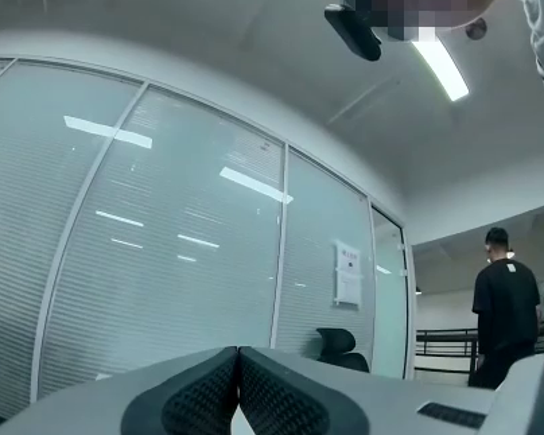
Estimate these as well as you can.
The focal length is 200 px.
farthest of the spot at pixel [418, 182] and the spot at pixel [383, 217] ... The spot at pixel [418, 182].
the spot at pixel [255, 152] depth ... 1.53 m.
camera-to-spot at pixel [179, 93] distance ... 1.32 m.
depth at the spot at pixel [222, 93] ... 1.61 m.
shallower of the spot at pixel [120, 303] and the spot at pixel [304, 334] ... The spot at pixel [120, 303].
